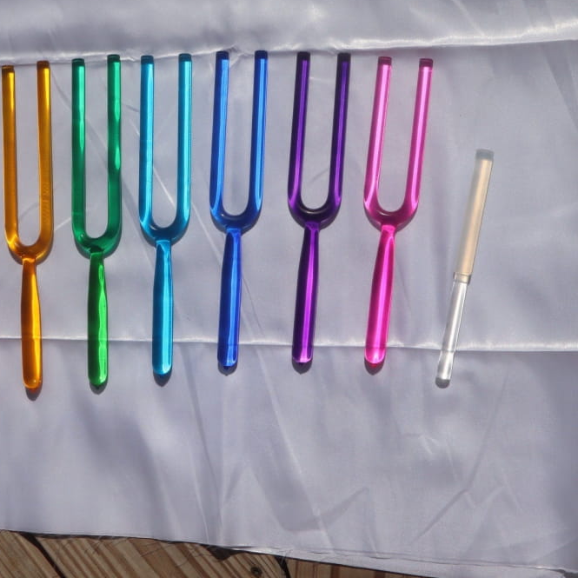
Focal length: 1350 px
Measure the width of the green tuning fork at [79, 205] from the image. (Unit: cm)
~3.8 cm
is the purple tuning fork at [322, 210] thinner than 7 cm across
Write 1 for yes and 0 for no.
1
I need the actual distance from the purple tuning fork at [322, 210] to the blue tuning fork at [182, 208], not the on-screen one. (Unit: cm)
~10.5 cm
